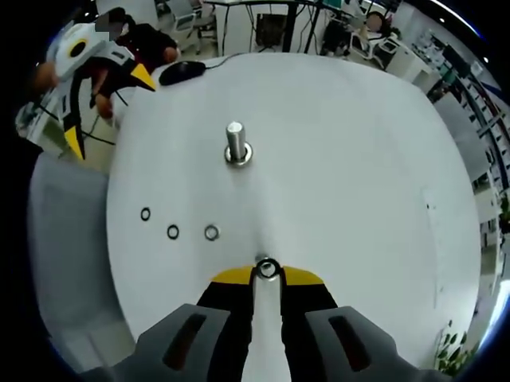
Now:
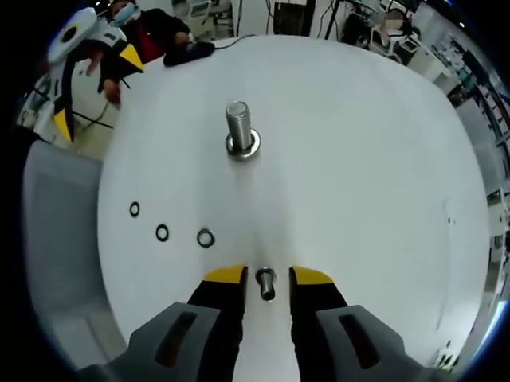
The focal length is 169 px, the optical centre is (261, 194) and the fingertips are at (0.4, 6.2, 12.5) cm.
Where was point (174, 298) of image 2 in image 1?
[183, 299]
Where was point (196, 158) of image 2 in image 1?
[198, 168]
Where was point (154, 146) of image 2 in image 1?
[159, 159]
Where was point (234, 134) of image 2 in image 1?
[232, 146]
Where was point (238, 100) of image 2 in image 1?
[235, 120]
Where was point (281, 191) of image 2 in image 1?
[272, 191]
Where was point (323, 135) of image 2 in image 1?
[305, 142]
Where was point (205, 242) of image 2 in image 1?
[211, 236]
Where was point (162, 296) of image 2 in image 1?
[175, 292]
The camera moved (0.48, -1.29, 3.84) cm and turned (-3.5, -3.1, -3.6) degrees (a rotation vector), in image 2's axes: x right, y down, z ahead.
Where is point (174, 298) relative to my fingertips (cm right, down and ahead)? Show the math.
Same point in image 1: (183, 299)
Lens distortion: too large to triangulate
Estimated depth ≈ 14.1 cm
Right of the camera ≈ -9.5 cm
Down from the camera ≈ 11.4 cm
Offset = (right, down, depth) - fingertips = (-9.5, 11.4, 14.1) - (0.4, 6.2, 12.5) = (-9.9, 5.2, 1.6) cm
Is that point where the fingertips would close? no
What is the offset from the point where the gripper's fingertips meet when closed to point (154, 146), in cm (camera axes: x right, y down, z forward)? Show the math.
Same point in image 1: (159, 159)
Lens distortion: too large to triangulate
Estimated depth ≈ 18.5 cm
Right of the camera ≈ -14.1 cm
Down from the camera ≈ -6.4 cm
Offset = (right, down, depth) - fingertips = (-14.1, -6.4, 18.5) - (0.4, 6.2, 12.5) = (-14.5, -12.6, 6.0) cm
Is that point where the fingertips would close? no
